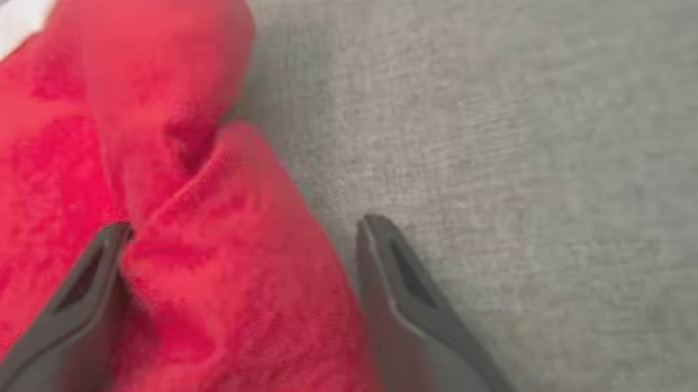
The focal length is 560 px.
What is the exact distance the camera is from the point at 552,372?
0.297 feet

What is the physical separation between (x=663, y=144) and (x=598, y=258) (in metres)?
0.021

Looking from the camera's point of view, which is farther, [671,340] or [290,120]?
[290,120]

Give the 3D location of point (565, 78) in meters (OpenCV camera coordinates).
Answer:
(0.037, -0.020, 0.104)

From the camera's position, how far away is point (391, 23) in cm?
12.0

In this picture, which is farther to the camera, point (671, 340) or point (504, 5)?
point (504, 5)

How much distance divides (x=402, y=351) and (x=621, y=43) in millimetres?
64

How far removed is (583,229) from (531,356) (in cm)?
2.1

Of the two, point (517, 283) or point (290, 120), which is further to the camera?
point (290, 120)

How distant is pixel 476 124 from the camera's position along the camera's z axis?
0.349ft

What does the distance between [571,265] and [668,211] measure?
0.61 inches

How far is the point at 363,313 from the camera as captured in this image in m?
0.094

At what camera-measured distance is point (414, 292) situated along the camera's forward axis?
0.297ft

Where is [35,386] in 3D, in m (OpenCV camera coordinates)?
(-0.039, 0.024, 0.063)

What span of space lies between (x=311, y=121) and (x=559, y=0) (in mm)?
51

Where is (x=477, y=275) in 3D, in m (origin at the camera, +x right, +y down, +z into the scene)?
(0.021, 0.013, 0.098)

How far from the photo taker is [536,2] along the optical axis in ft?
0.360

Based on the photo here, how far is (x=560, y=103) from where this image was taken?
0.102 metres

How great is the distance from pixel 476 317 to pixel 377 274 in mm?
18

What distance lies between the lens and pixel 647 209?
9.3 centimetres

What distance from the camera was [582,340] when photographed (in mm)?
90
